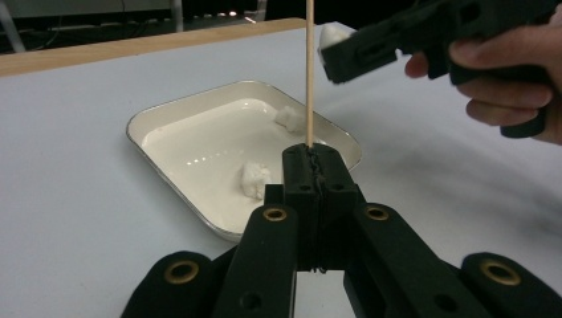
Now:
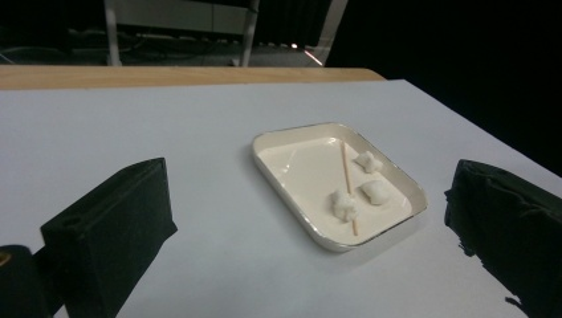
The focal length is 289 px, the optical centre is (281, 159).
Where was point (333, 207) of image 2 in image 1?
[241, 185]
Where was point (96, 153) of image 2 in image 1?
out of view
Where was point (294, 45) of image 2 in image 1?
[233, 13]
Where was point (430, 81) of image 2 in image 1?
[370, 22]
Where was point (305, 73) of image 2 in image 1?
[221, 33]
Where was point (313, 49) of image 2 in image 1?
[254, 14]
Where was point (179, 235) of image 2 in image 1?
[6, 277]
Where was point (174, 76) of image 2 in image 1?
[42, 61]
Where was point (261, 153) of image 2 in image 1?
[147, 136]
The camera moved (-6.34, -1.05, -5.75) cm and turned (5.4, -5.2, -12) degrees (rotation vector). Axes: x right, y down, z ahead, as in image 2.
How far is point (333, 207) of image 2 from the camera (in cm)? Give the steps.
In image 1: (241, 185)
Lens distortion: small
With the camera's turn undone = (241, 185) rotated by (-5.4, 5.2, 12) degrees = (260, 206)
Parallax in x = 260 − 333 = -73 px
Pixels from centre = 260 − 281 = -21 px
Depth = (focal length × move right − pixels from centre × move ahead) / parallax = (289 × (-6.34) − (-21) × (-5.75)) / (-73) = (-1832.26 − 120.75) / (-73) = -1953.01 / (-73) = 26.8 cm
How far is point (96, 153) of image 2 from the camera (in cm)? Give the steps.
In image 1: out of view, so can't triangulate
Depth ≈ 25.2 cm
